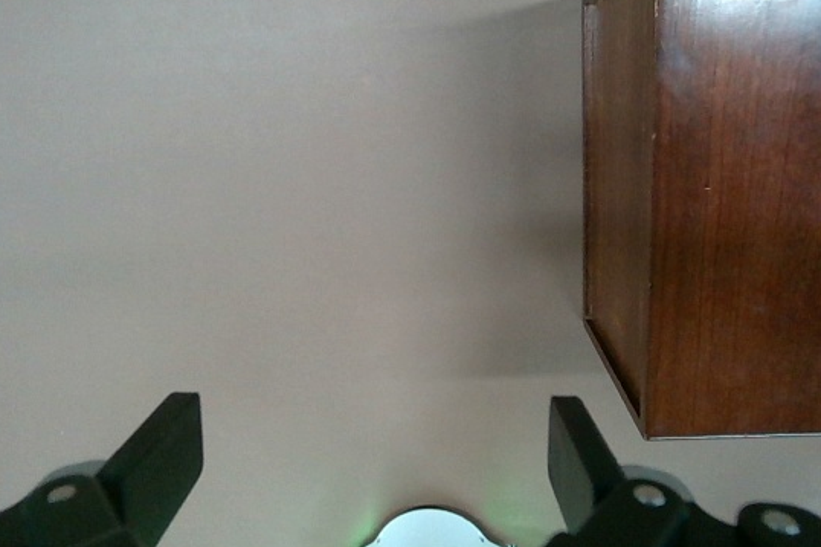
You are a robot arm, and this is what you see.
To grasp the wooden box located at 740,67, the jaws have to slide right.
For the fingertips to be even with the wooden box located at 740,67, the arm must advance 22.8 cm.
